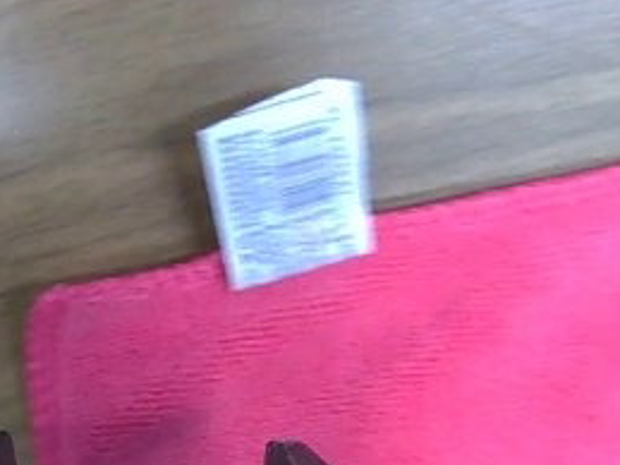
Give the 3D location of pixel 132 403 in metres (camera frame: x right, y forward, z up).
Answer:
(-0.032, 0.165, -0.031)

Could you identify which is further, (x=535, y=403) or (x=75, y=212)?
(x=535, y=403)

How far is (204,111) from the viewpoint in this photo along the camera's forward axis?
160 millimetres

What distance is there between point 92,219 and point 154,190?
0.01m

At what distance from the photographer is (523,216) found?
17.5 cm

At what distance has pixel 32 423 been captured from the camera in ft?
0.53

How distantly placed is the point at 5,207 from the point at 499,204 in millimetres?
86

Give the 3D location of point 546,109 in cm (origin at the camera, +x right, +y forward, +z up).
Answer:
(4.0, 17.4, 2.1)

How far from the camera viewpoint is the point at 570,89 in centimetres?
17.4

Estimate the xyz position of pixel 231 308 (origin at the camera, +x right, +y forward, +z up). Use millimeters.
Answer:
(-14, 166, -13)

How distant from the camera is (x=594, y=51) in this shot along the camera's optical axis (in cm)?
17.4

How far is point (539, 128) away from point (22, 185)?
0.09 m

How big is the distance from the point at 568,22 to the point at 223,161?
0.07m

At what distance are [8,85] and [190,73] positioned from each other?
0.098ft

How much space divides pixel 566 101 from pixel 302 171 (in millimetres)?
50

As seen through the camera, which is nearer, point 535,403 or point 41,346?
point 41,346

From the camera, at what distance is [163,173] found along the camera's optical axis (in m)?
0.16

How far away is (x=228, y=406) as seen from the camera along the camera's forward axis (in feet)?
0.55

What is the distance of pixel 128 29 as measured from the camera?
155 mm

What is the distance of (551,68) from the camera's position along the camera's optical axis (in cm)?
17.3
